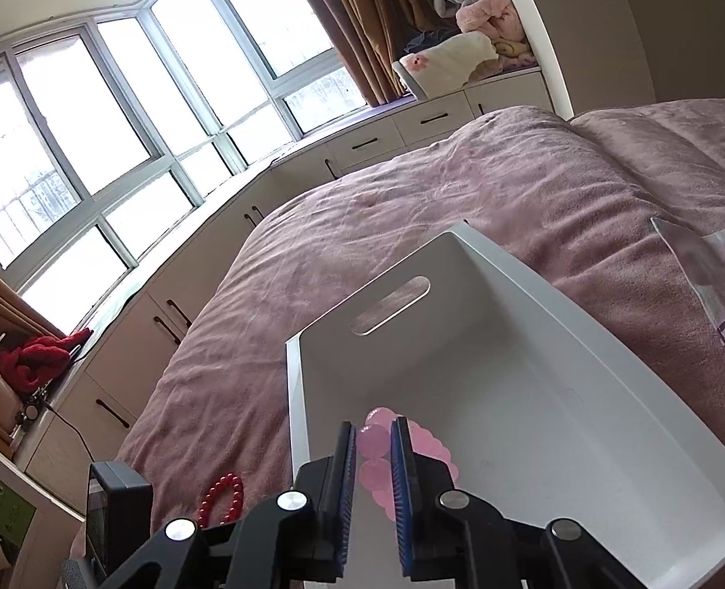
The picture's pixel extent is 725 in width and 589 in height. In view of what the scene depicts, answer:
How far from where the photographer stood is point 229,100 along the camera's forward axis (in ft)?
7.412

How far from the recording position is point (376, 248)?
0.545m

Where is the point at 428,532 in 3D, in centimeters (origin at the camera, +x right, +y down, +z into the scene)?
(1.4, 5.2, 6.6)

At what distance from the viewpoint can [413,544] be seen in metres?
0.063

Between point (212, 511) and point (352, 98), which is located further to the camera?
point (352, 98)

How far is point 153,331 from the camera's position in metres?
1.059

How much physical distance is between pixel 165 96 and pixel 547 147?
2595 mm

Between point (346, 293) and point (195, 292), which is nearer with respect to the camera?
point (346, 293)

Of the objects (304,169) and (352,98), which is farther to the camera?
(352,98)

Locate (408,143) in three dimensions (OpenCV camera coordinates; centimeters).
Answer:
(21.2, -73.0, 163.6)

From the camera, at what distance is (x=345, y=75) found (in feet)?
6.665

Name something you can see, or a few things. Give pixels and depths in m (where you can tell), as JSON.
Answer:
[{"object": "pink bead bracelet", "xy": [375, 438]}, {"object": "white tray", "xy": [552, 388], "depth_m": 0.236}]

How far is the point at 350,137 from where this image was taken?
168.2 centimetres

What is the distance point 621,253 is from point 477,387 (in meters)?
0.177

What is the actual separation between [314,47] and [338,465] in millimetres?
2489

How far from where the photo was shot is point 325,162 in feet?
5.877

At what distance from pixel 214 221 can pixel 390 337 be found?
132.8 cm

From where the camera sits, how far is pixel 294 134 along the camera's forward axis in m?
2.307
